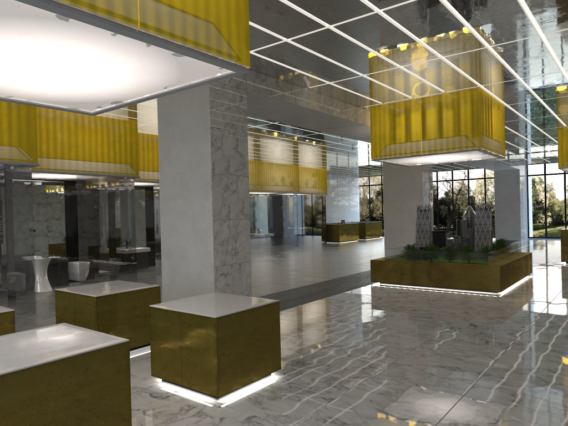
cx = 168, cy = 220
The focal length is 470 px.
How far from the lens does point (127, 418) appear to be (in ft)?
16.7

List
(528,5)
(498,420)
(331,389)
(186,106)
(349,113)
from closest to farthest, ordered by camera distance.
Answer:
1. (498,420)
2. (331,389)
3. (528,5)
4. (186,106)
5. (349,113)

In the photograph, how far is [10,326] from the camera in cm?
692

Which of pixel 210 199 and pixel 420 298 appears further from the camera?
pixel 420 298

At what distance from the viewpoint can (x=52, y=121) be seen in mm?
14447

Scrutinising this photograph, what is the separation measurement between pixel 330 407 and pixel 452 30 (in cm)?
754

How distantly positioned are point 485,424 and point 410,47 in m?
7.64

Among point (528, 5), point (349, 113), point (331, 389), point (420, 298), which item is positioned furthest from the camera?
point (349, 113)

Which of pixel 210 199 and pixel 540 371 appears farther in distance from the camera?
pixel 210 199

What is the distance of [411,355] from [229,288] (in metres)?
3.79

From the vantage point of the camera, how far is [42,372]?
4.37m

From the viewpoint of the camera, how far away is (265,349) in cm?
694

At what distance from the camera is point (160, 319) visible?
689 cm

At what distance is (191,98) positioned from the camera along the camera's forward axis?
10.5 m

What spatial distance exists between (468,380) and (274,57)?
7.16 meters

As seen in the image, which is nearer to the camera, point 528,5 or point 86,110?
point 86,110

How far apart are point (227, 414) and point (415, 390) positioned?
275 centimetres

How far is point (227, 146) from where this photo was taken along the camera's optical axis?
414 inches

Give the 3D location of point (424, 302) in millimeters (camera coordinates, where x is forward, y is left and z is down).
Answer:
(12662, -6815, 2203)

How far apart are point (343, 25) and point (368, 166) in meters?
30.2

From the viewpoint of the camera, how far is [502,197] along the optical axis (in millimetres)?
36510

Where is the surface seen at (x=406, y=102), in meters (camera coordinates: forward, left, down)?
(14.69, -7.40, -3.64)

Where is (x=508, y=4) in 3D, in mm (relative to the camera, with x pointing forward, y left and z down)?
(7964, -5733, -3625)
